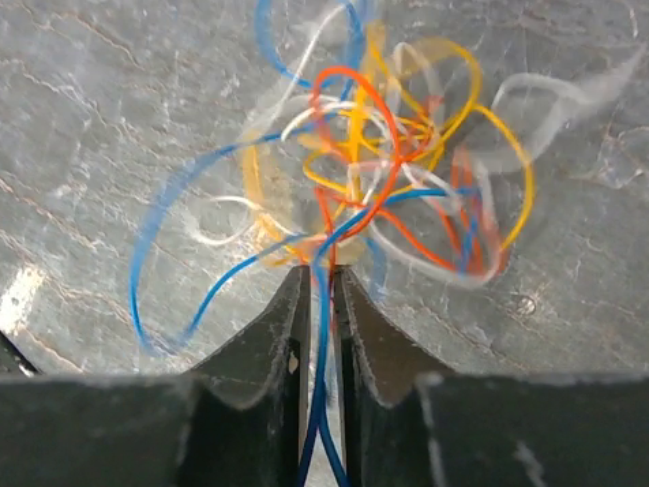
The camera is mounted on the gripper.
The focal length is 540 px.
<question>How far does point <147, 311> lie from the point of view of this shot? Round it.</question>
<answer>25 cm</answer>
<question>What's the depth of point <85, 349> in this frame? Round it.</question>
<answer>27 cm</answer>
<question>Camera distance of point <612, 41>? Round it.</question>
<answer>19 cm</answer>
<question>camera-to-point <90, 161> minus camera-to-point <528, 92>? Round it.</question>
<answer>6 cm</answer>
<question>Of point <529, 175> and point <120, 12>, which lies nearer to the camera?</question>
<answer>point <529, 175></answer>
